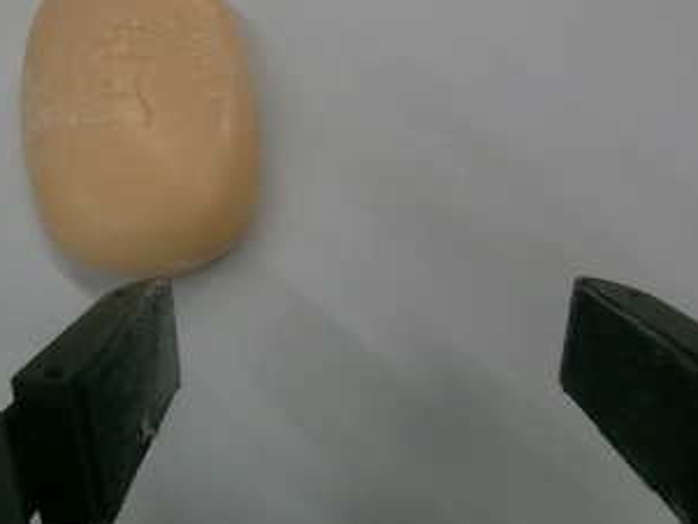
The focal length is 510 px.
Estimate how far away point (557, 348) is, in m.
0.129
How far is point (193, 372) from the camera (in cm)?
12.5
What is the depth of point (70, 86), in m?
0.117
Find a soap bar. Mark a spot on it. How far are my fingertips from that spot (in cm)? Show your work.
Where the fingertips would meet: at (370, 307), depth: about 11.2 cm
Soap bar: at (137, 105), depth: about 11.5 cm
Forward = object depth - fingertip depth = 11.5 - 11.2 = 0.3 cm
Right of the fingertips: about -5.3 cm
Down from the fingertips: about -4.6 cm
Distance = sqrt(forward^2 + right^2 + down^2) = sqrt(0.3^2 + (-5.3)^2 + (-4.6)^2) = 7.0 cm
